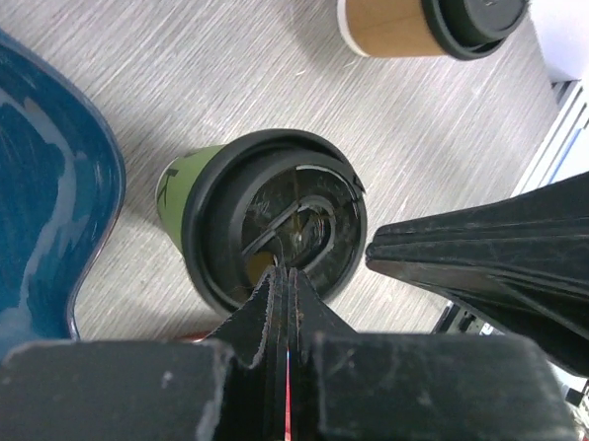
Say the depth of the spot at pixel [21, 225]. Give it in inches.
Looks like 7.7 in.
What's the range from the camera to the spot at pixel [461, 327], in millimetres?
458 mm or so.
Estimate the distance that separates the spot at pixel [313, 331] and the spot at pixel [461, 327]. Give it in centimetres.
Straight line: 43.4 cm.
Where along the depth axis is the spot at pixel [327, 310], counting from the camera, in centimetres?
The depth is 9.7 cm.
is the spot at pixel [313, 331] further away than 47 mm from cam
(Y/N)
Y.
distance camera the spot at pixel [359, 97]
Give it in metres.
The camera is 0.320 m from the spot at pixel [359, 97].
